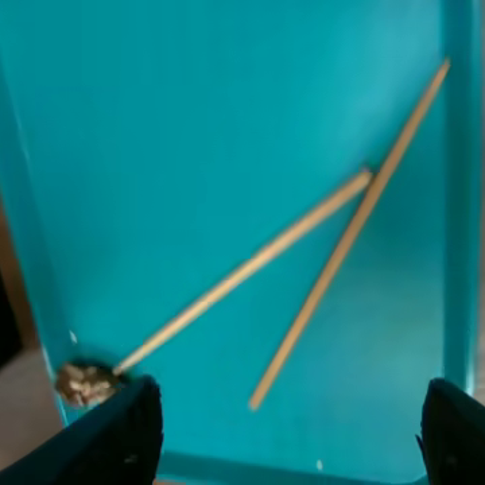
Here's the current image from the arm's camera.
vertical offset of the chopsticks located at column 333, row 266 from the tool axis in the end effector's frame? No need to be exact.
5 centimetres down.
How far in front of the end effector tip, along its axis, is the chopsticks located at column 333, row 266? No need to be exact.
Approximately 16 centimetres.
